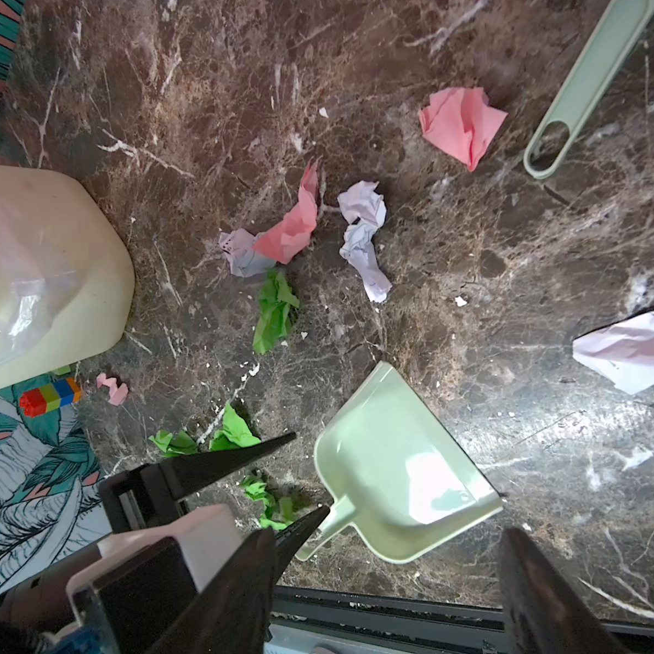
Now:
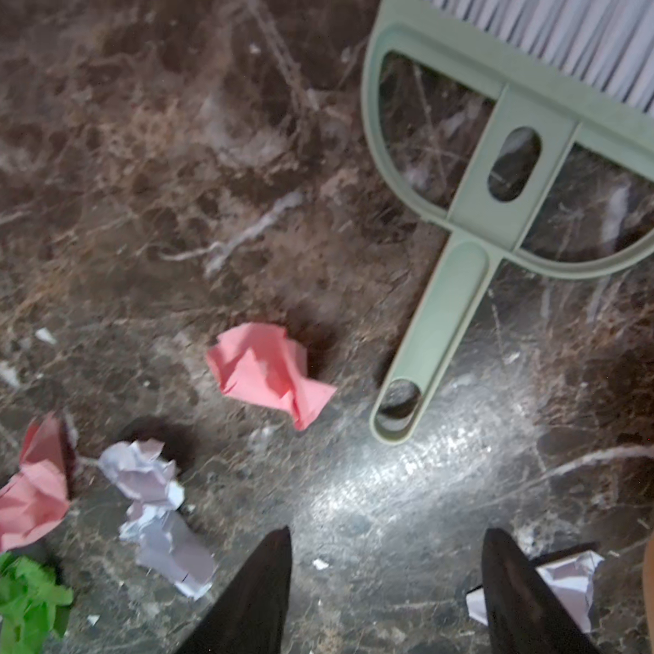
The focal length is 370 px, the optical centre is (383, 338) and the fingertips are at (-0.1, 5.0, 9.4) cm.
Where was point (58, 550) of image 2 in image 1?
[296, 278]
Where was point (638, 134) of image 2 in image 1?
out of view
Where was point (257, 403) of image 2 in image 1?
[443, 151]
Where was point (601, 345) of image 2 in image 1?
out of view
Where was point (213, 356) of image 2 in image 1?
[422, 114]
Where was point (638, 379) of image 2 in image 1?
out of view
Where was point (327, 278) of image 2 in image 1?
[514, 47]
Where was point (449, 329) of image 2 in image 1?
[602, 74]
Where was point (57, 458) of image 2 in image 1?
[314, 196]
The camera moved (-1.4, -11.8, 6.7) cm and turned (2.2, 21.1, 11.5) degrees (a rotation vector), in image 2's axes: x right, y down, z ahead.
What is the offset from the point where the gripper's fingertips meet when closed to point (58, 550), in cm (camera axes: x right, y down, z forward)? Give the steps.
Match in image 1: (296, 278)
Lens distortion: small, but non-square pixels can throw off triangulation
Depth ≈ 20.0 cm
Right of the camera ≈ -17.6 cm
Down from the camera ≈ 10.7 cm
From the fingertips = (right, down, depth) - fingertips = (-17.6, 10.7, 20.0) - (-0.1, 5.0, 9.4) = (-17.5, 5.7, 10.6) cm
Between the fingers? no
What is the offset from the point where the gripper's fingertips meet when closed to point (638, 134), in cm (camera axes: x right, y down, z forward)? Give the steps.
Match in image 1: out of view, so can't triangulate
Depth ≈ 10.8 cm
Right of the camera ≈ 7.4 cm
Down from the camera ≈ -5.6 cm
From the fingertips = (right, down, depth) - fingertips = (7.4, -5.6, 10.8) - (-0.1, 5.0, 9.4) = (7.5, -10.6, 1.4) cm
Between the fingers? no
